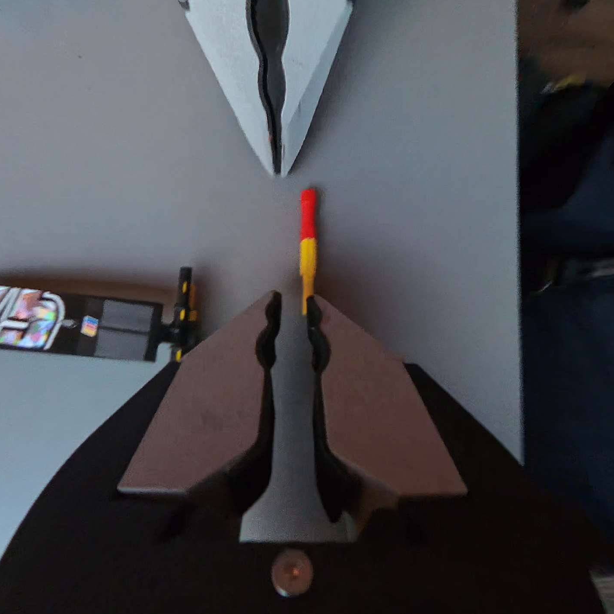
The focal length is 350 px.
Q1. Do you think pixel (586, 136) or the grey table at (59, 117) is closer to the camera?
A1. Looks like the grey table at (59, 117).

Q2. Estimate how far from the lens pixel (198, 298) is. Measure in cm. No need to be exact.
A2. It's 16cm away.

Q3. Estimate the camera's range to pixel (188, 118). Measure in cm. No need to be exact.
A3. About 17cm from the camera.

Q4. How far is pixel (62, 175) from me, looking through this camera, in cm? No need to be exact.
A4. 16cm.

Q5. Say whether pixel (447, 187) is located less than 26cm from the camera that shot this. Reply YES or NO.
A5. YES

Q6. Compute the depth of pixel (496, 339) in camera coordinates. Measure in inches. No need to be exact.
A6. Somewhere near 7in.

